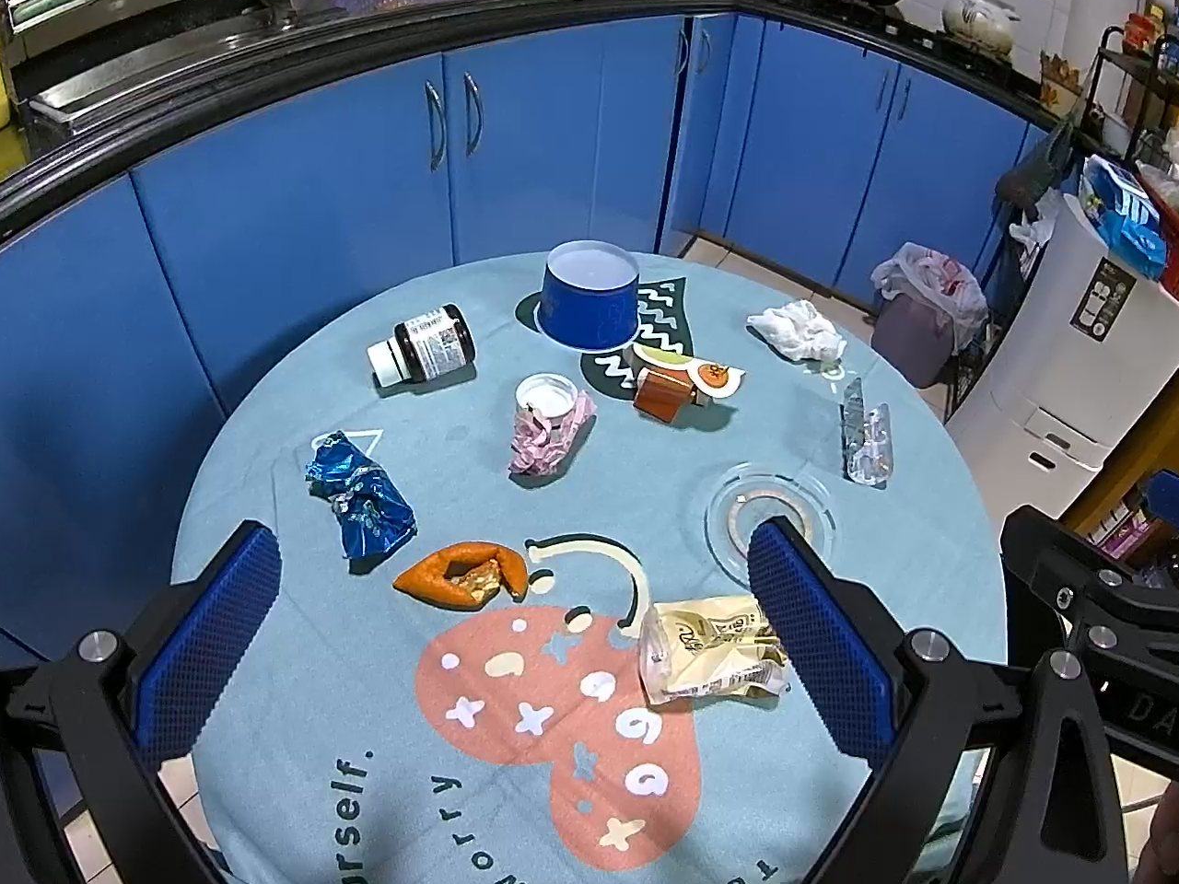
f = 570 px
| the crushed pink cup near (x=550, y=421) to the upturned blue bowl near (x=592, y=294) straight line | 4.1 in |
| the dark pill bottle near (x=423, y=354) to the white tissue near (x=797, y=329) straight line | 11.7 in |
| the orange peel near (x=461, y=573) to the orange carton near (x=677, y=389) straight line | 6.9 in |
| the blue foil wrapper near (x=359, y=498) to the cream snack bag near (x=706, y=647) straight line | 8.0 in |
